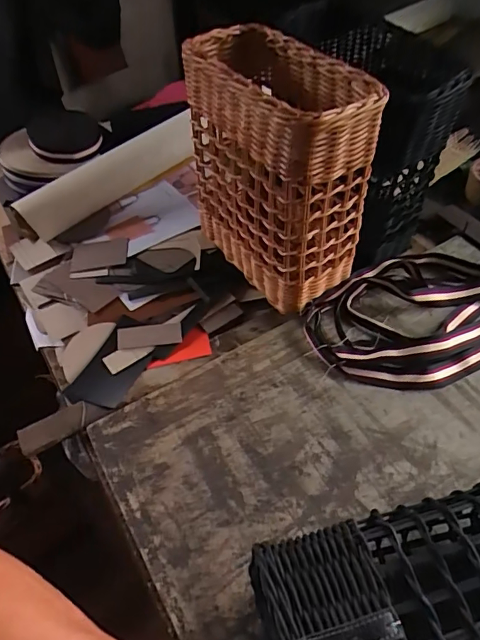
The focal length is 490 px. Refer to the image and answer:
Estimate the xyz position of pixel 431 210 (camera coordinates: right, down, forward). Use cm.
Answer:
(35.3, -20.2, 90.1)

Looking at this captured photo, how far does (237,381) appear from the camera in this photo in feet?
2.082

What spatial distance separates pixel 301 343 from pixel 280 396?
0.092 metres

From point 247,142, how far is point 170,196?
40.6 cm

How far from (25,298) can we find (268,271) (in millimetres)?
396

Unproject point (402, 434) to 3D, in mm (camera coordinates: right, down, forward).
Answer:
(194, 137, 580)

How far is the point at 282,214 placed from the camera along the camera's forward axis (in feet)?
1.917

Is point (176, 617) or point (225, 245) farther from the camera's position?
point (225, 245)

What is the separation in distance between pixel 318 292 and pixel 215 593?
392 millimetres

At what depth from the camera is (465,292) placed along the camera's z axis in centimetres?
73.5

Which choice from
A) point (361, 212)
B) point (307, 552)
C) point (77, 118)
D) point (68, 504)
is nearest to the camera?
point (307, 552)

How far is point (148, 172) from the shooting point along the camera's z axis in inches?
38.10

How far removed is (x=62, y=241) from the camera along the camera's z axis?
854mm

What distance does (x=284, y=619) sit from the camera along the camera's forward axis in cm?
34.6

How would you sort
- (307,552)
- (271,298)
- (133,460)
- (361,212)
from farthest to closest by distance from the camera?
(271,298), (361,212), (133,460), (307,552)

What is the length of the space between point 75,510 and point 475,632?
3.668ft

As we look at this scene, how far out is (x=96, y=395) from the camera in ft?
2.088

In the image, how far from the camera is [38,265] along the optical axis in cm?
82.8

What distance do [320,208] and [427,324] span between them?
26.0 centimetres

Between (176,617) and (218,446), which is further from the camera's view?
(218,446)

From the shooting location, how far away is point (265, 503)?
0.524 m

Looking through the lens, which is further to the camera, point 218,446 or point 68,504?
point 68,504

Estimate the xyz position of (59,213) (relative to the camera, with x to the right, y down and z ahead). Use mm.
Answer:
(-314, -186, 848)
